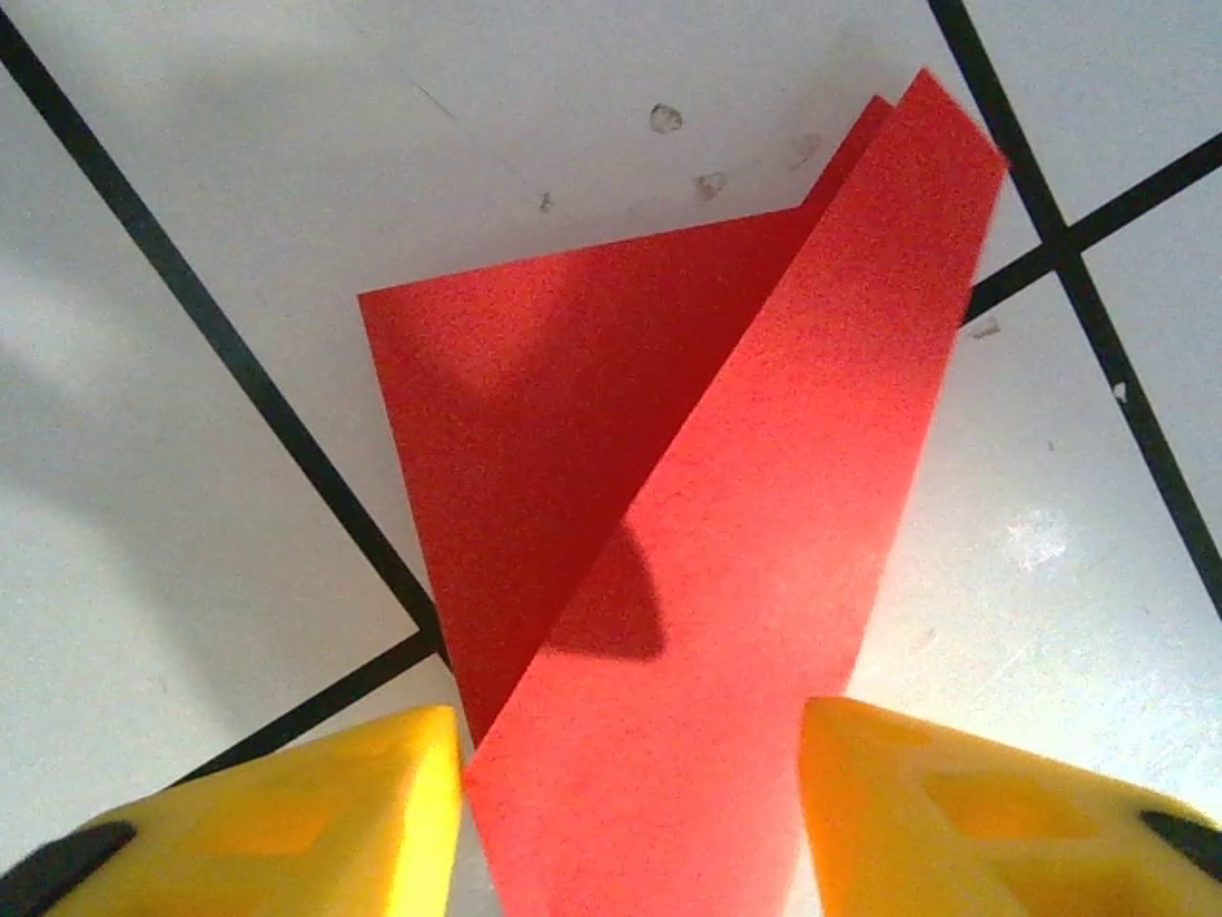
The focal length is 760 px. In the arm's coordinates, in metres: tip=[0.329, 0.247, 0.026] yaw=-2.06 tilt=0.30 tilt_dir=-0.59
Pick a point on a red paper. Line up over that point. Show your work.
Red paper: at (634, 782)
Going straight down, the gripper lands at: (625, 725)
Offset right in the picture ~ 0.002 m
Offset up in the picture ~ -0.009 m
Picture right, in the arm's axes = (cos(yaw), sin(yaw)) = (cos(-2.06), sin(-2.06)) = (-0.470, -0.883)
Picture up, in the arm's axes = (-sin(yaw), cos(yaw)) = (0.883, -0.470)
Move = offset right * picture right + offset up * picture up = 0.002 * (-0.470, -0.883) + (-0.009) * (0.883, -0.470) = (-0.009, 0.002) m
New position = tip + move = (0.329, 0.247) + (-0.009, 0.002) = (0.320, 0.249) m
Length of the move = sqrt((-0.009)**2 + 0.002**2) = 0.009 m
Lined up to begin with (within 0.02 m)? 0.009 < 0.02, so yes
